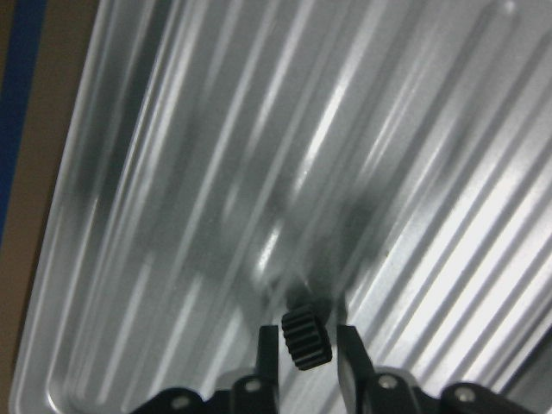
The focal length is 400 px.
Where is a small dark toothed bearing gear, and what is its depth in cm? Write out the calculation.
Location: (305, 334)
Edge pixels: (295, 308), (317, 366)
Size in the image = sqrt((317 - 295)^2 + (366 - 308)^2) = 62 px
Real size: about 2.2 cm
Distance = focal length * real size / size in the image = 400 * 2.2 / 62 = 14.2 cm
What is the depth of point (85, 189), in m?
0.145
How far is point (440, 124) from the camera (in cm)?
13.2
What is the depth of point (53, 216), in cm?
15.0
